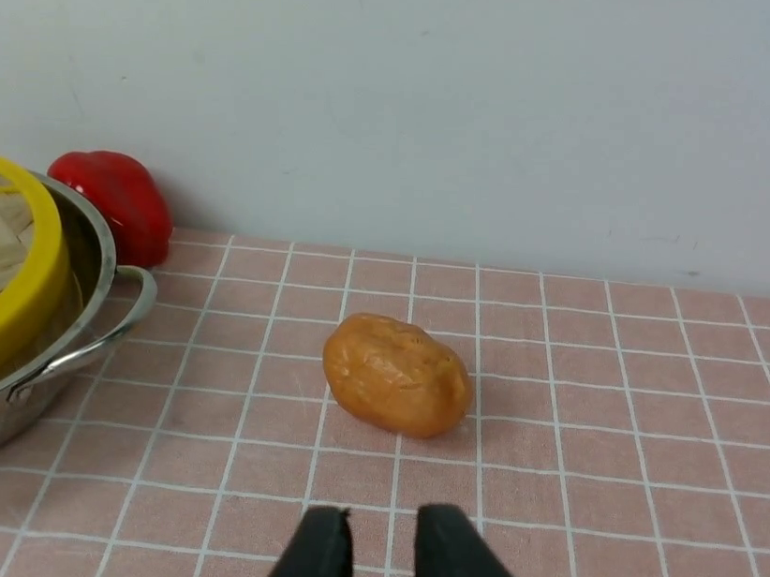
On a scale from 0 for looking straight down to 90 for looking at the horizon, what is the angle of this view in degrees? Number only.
53

